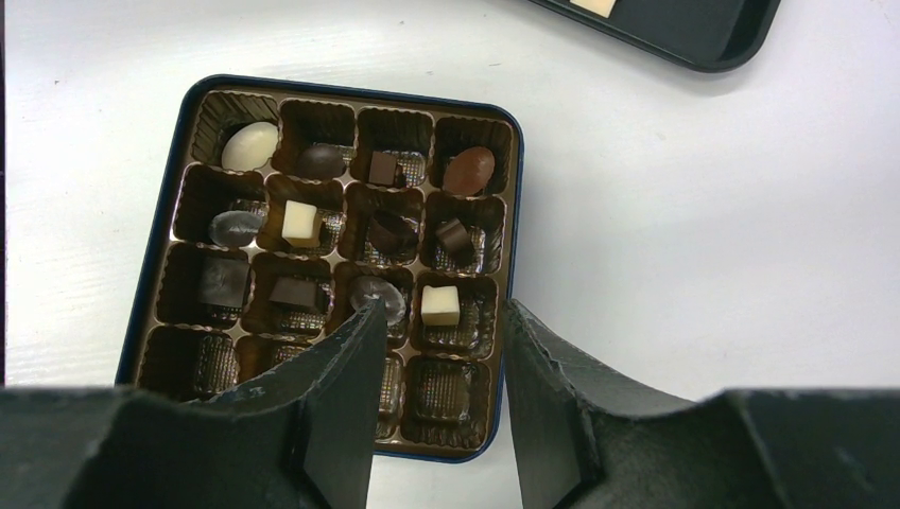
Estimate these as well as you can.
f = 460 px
> Trimming one side off the image so that the cream square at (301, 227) is cut out, which side goes, the left or right?
A. right B. left
B.
> In a horizontally flipped print of this photo, which half, left or right, should you tell a friend to check for the cream square?
A. left B. right
B.
> For someone facing the lens head-on, which arm, right or left, could reach the brown gridded liner without crossing their body?
A. left B. right
B.
> Of the two sideways gaps around the brown gridded liner, is the gap to the left border the larger one?
A. yes B. no
B.
